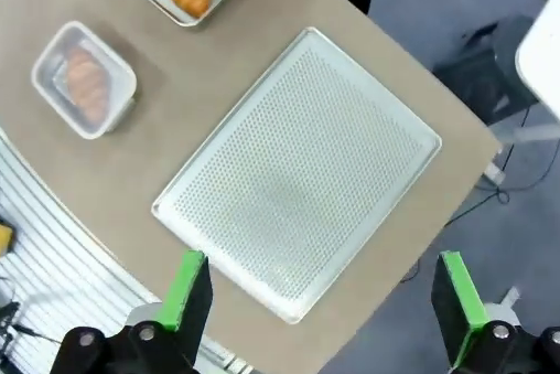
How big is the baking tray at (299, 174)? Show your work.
Real span: about 40.8 cm
Opposite edges: (220, 269), (378, 82)
Span in the image = sqrt((378 - 220)^2 + (269 - 82)^2) = 245 px
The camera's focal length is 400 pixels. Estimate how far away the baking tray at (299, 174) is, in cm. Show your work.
Depth = focal length * real span / span in the image = 400 * 40.8 / 245 = 66.6 cm
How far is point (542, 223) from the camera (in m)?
1.65
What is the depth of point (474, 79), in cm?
136.0
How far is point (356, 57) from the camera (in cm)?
66.7
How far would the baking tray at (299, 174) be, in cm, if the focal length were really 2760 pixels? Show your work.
Depth = focal length * real span / span in the image = 2760 * 40.8 / 245 = 459.6 cm
